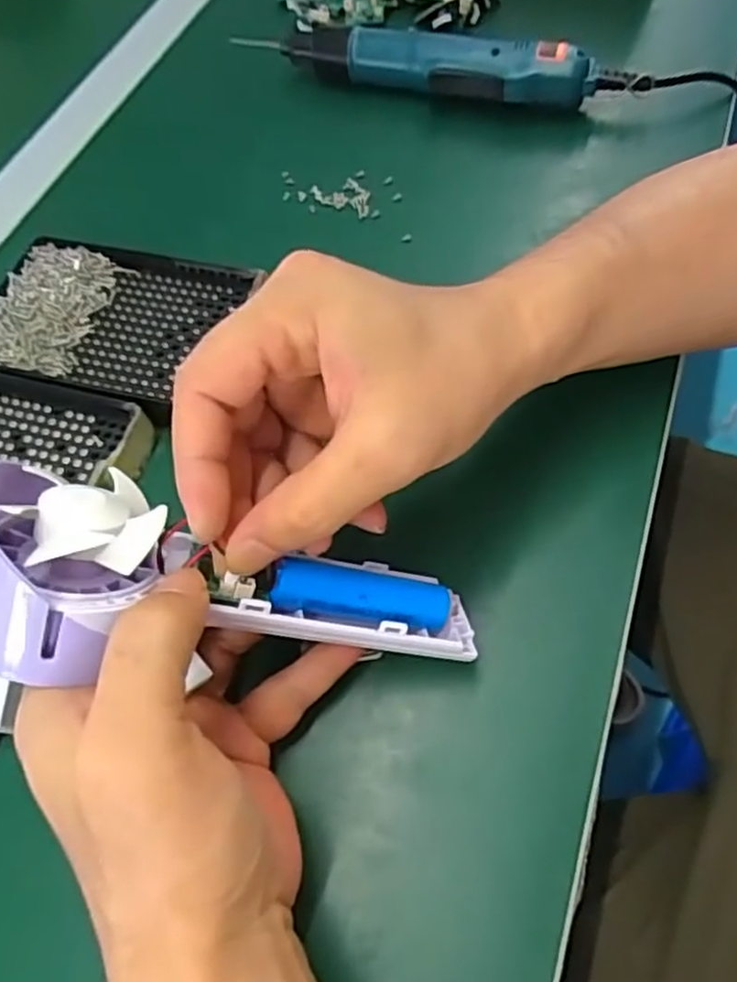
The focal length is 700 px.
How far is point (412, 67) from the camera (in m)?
0.438
